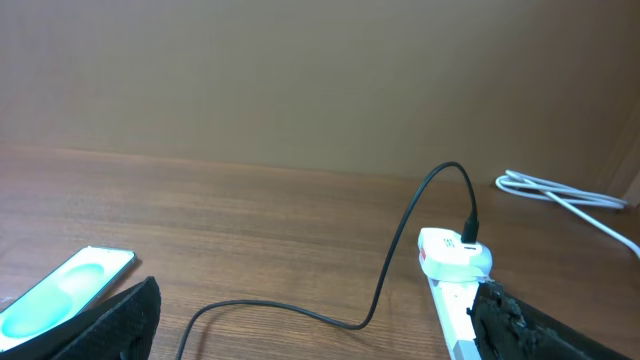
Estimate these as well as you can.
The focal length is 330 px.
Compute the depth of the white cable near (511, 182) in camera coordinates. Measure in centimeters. 60.9 cm
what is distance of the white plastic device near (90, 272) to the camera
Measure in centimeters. 34.2 cm
